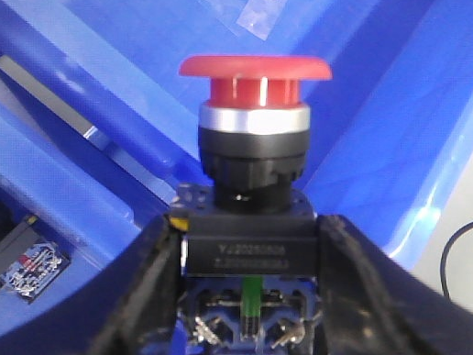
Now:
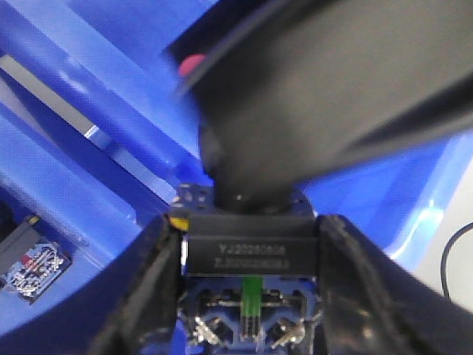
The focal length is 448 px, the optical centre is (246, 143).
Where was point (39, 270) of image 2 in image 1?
[38, 269]
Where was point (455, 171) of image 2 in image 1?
[452, 171]
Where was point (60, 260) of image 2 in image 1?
[59, 260]
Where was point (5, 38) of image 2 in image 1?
[3, 38]
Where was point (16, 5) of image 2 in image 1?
[15, 6]
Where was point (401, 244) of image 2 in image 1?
[398, 243]
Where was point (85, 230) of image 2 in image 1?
[83, 230]
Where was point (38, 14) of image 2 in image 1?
[37, 14]
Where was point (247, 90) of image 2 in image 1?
moved
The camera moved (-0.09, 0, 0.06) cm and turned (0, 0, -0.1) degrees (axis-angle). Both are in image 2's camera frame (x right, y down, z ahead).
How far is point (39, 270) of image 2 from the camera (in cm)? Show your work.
Match in image 1: (38, 269)
Lens distortion: small
Corrected for the turn = (38, 269) rotated by (0, 0, 0.1) degrees = (38, 269)
Shift in x = 38 - 39 = -1 px, too small to triangulate
Depth by eye ≈ 27.2 cm
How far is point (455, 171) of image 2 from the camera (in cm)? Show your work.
Match in image 1: (452, 171)
Lens distortion: small
Corrected for the turn = (452, 171) rotated by (0, 0, 0.1) degrees = (452, 171)
Shift in x = 452 - 455 = -3 px, too small to triangulate
Depth by eye ≈ 22.3 cm
